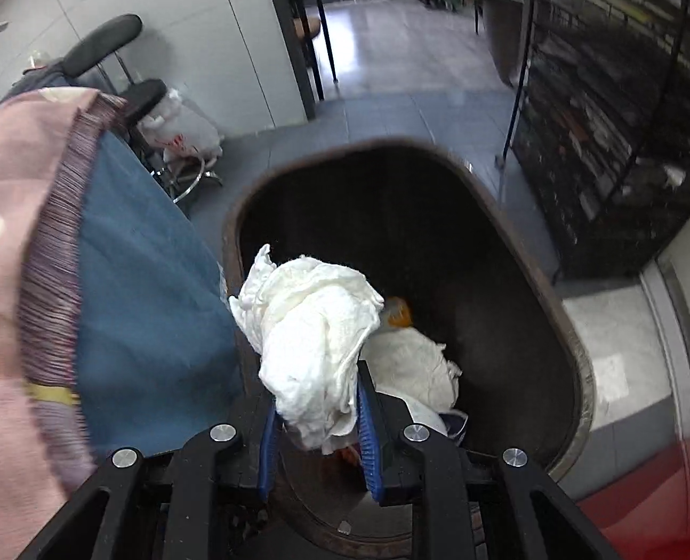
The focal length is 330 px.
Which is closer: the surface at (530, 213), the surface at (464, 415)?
That's the surface at (464, 415).
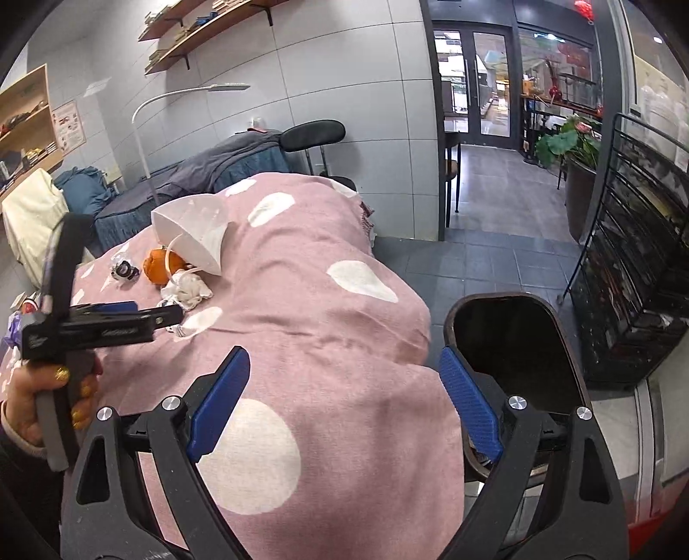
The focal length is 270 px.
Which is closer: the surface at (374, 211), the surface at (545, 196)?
That's the surface at (374, 211).
